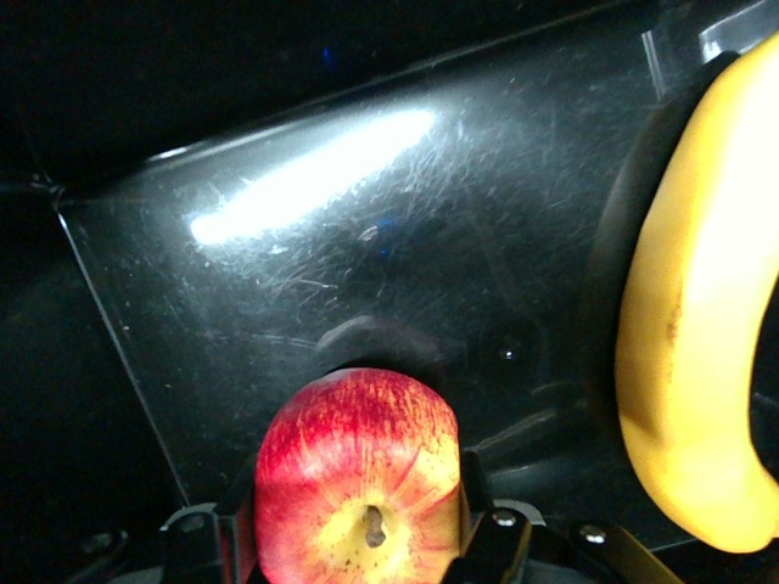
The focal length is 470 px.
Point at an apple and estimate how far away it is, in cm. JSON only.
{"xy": [358, 475], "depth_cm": 12.7}
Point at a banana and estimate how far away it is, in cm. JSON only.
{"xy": [704, 268], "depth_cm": 14.4}
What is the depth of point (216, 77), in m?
0.14
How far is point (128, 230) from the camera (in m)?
0.18
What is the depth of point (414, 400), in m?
0.14
